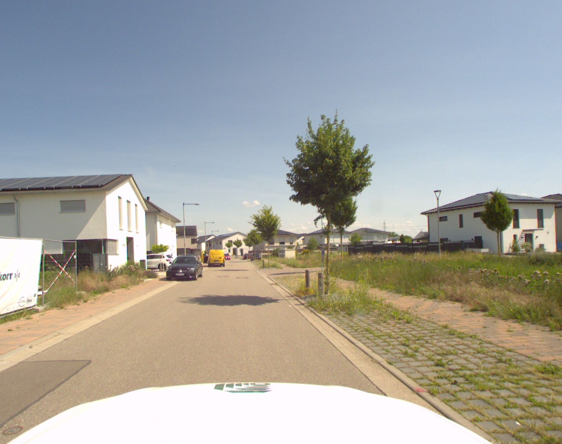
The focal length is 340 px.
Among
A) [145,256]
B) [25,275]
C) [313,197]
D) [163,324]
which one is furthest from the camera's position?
[145,256]

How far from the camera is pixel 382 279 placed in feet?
46.2

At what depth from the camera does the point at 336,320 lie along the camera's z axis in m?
7.52

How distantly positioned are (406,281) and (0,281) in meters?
11.6

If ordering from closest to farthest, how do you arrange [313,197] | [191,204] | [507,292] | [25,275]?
1. [25,275]
2. [507,292]
3. [313,197]
4. [191,204]

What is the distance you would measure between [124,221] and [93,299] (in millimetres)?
14212

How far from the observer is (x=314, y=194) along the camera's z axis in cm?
1099

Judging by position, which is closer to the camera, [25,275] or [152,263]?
[25,275]

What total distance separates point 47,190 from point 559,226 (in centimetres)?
6136

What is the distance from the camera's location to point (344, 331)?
6.44 m

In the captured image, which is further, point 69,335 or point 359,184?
point 359,184

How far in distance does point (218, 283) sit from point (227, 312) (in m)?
8.81

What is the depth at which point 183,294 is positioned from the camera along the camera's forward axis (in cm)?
1264

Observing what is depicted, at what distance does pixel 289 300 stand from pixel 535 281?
6409mm

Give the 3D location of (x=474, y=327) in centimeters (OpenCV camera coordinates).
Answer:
(339, 188, 648)

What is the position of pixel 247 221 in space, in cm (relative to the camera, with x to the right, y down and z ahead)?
(-329, 0, 3197)

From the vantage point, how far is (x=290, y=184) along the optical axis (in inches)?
448

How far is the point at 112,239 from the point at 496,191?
3042cm

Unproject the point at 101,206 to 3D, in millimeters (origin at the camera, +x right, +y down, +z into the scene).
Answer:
(-11286, -977, 20447)

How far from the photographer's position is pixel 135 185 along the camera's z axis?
26.2 metres

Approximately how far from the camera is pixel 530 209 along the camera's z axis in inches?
1792

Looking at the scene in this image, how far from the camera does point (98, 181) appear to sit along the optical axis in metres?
21.8

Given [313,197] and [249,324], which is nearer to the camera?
[249,324]
